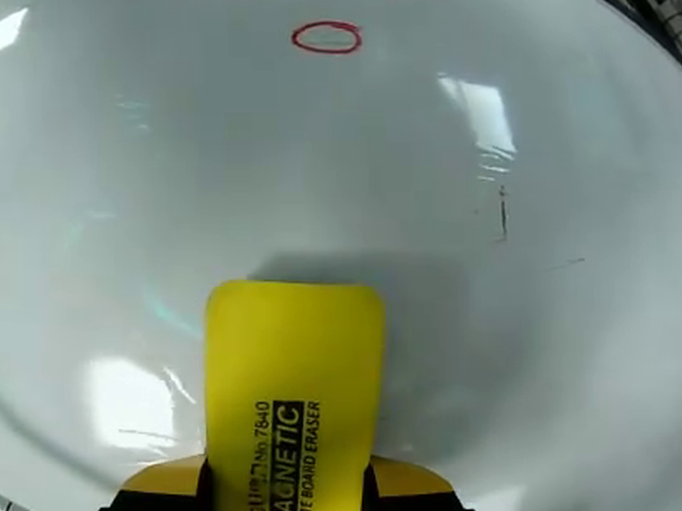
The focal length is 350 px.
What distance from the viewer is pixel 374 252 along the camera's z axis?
0.411 feet

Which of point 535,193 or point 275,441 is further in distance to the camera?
point 535,193

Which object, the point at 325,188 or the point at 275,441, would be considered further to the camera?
the point at 325,188

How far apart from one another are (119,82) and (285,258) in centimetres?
10.9

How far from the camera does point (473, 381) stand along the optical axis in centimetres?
12.5

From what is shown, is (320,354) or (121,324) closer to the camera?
(320,354)

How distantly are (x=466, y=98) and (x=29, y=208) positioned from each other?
0.644ft

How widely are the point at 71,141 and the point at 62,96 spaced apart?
1.19 inches

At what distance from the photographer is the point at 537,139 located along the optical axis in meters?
0.147

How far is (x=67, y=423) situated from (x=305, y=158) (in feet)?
0.460

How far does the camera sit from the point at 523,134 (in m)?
0.146

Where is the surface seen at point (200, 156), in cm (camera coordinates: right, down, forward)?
(-5.0, -3.8, 12.0)

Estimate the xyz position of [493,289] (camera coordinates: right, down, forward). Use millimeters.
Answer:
(61, 11, 132)

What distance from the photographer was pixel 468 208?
134mm

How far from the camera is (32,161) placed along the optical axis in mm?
108

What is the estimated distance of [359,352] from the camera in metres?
0.088

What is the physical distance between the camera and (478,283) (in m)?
0.131
